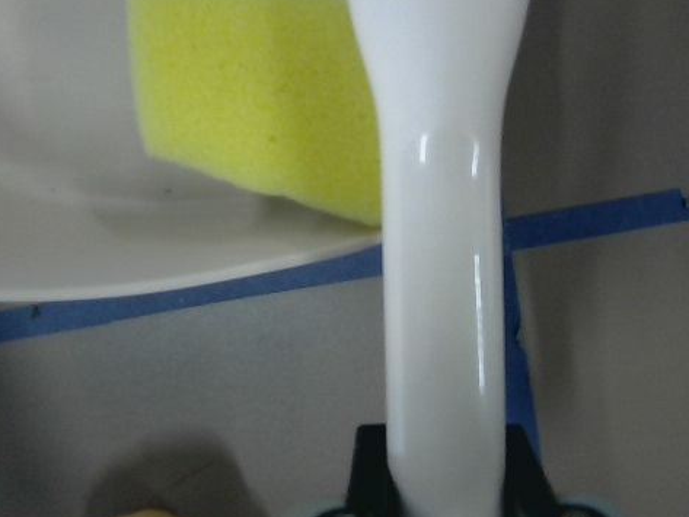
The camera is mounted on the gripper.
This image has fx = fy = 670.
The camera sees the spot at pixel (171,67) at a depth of 15.6 centimeters.
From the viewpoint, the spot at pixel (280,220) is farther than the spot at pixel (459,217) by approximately 6.5 centimeters.
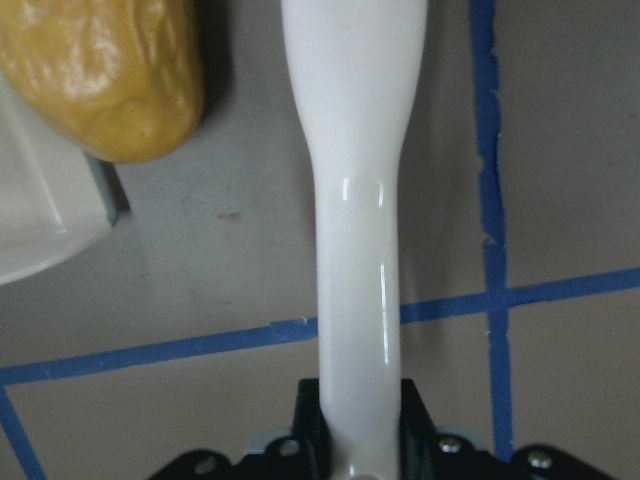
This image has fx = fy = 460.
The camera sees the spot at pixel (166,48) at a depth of 13.4 centimeters.
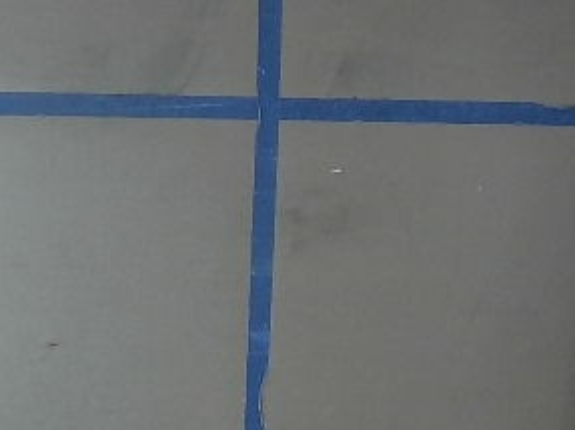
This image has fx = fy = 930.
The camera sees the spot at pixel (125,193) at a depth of 40.1 centimeters.
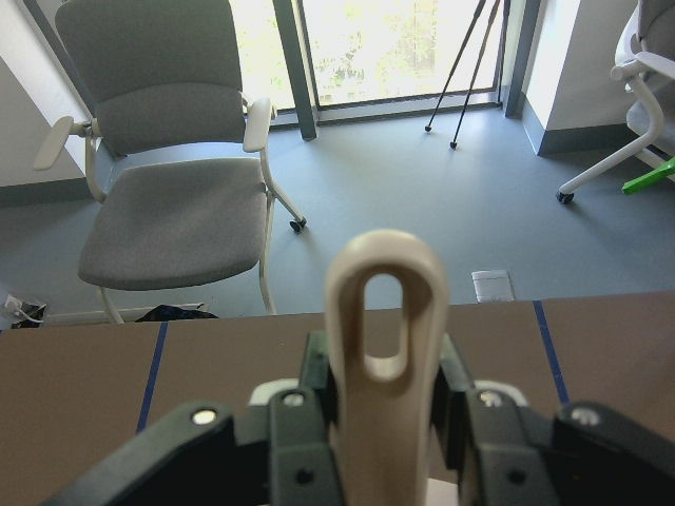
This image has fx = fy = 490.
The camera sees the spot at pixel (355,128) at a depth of 213.4 centimeters.
